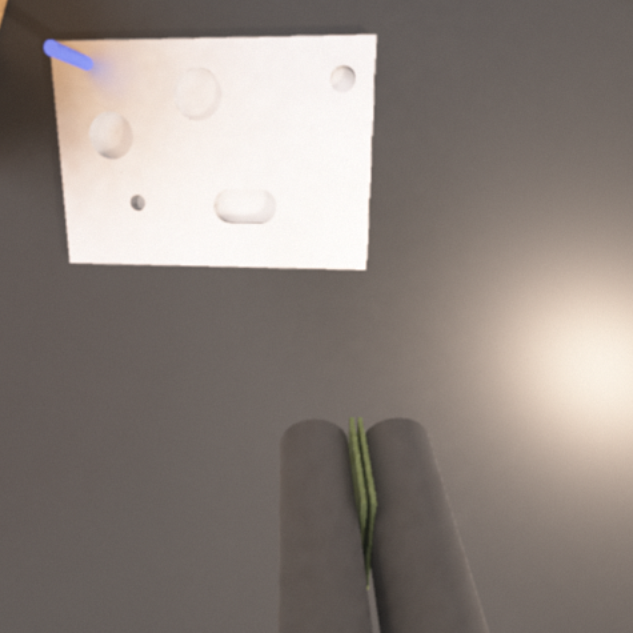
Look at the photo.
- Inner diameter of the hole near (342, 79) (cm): 0.9 cm
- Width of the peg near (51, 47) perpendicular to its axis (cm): 0.5 cm
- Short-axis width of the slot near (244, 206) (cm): 1.3 cm
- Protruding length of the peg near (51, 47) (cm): 2.6 cm
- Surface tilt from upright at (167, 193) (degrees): 90°
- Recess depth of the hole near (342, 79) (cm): 0.7 cm
